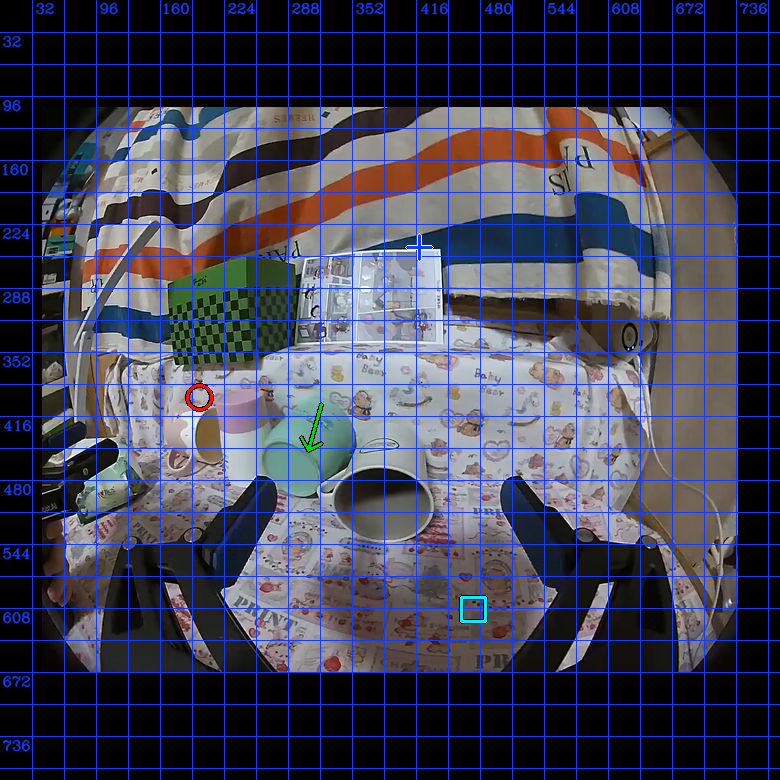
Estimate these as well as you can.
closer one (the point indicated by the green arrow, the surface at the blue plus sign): The point indicated by the green arrow.
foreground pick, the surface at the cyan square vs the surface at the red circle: The surface at the cyan square.
